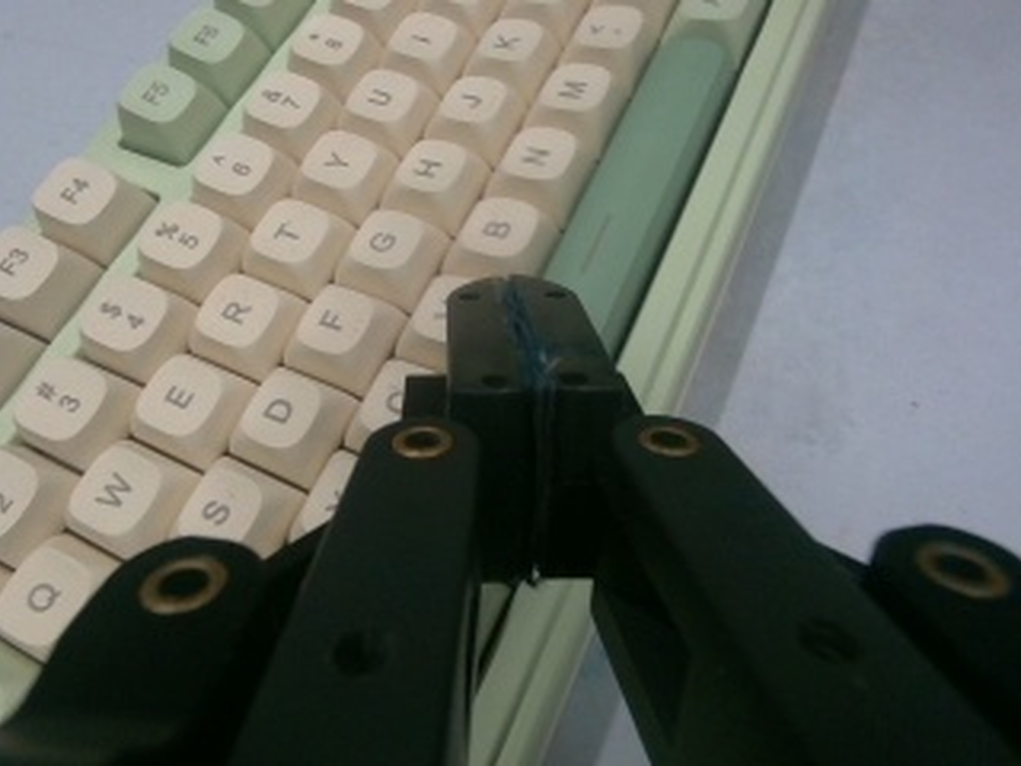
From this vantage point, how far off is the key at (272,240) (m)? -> Its depth is about 0.133 meters.
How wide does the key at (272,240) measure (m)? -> Close to 0.017 meters.
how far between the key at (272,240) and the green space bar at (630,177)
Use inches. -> The distance is about 2.7 inches.
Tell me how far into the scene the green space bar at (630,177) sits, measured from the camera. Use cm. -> Approximately 13.0 centimeters.
